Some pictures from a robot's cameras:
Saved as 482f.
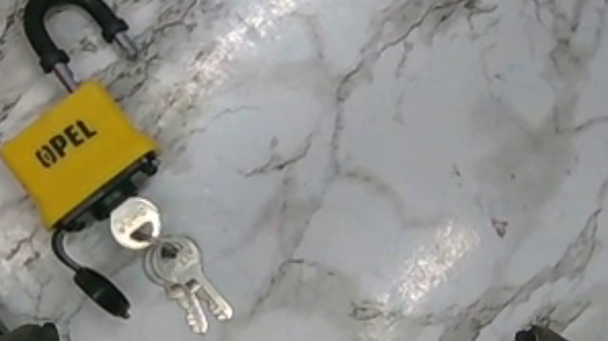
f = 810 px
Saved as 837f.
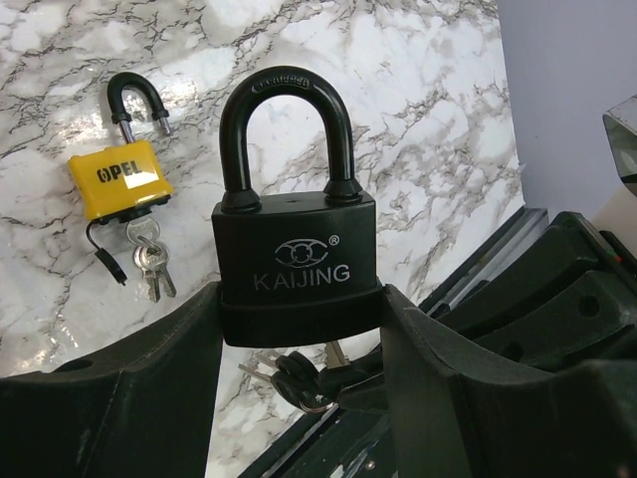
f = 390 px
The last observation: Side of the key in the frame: left.
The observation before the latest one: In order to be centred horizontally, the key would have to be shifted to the right.
